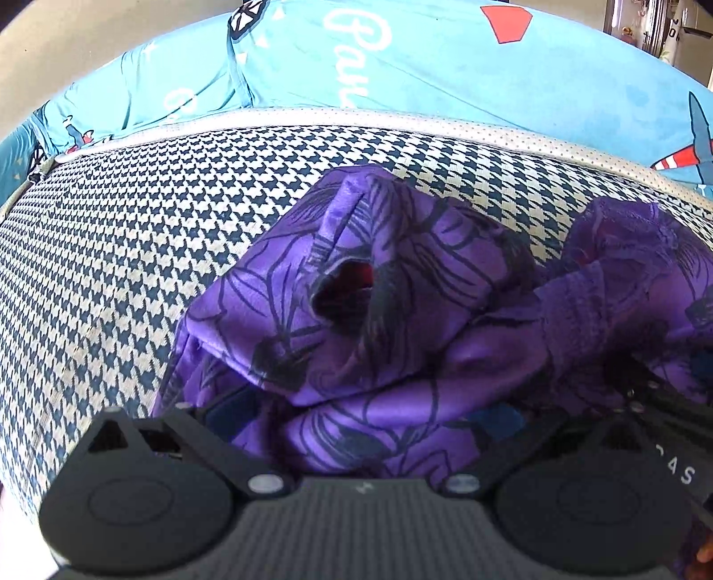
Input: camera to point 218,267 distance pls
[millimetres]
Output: 236 mm
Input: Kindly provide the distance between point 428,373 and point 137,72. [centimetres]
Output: 63.4 cm
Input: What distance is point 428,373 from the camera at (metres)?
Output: 0.121 m
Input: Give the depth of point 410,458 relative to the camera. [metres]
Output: 0.114 m
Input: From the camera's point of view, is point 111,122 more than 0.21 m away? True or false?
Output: True
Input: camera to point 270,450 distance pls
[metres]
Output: 0.119 m
